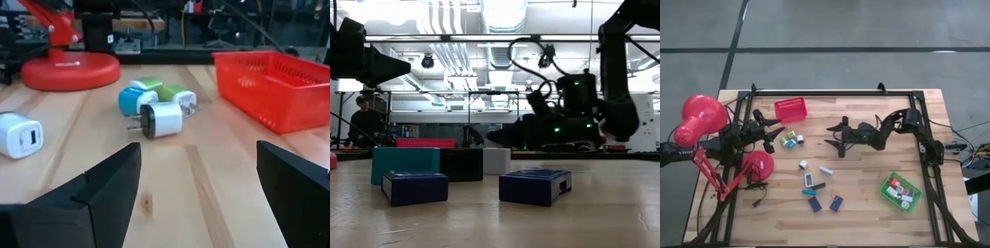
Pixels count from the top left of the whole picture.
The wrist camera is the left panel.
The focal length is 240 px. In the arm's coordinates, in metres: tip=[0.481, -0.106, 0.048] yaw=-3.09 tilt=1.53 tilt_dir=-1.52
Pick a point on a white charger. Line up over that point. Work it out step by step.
White charger: pixel (14, 133)
Where the gripper would land: (197, 247)
Offset right in the image ≈ -0.140 m
Offset up in the image ≈ 0.069 m
Image right, in the arm's axes = (cos(yaw), sin(yaw)) = (cos(-3.09), sin(-3.09)) = (-0.999, -0.052)
Image up, in the arm's axes = (-sin(yaw), cos(yaw)) = (0.052, -0.999)
Move = offset right * image right + offset up * image up = -0.140 * (-0.999, -0.052) + 0.069 * (0.052, -0.999) = (0.143, -0.062) m
Goal = tip + move = (0.481, -0.106) + (0.143, -0.062) = (0.624, -0.168) m
Distance to move = sqrt(0.143^2 + (-0.062)^2) = 0.156 m
Lined up already (within 0.02 m)? 0.156 >= 0.02, so no
